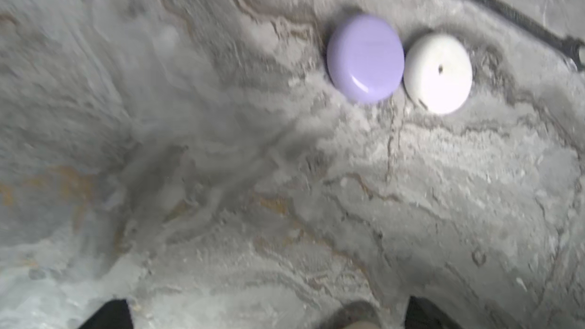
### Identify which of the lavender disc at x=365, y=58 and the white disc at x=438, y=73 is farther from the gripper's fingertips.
The white disc.

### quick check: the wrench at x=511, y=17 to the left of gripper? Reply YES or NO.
NO.

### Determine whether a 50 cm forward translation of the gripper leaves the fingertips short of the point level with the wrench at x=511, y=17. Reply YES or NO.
NO.

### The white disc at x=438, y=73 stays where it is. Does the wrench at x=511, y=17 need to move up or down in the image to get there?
Down.

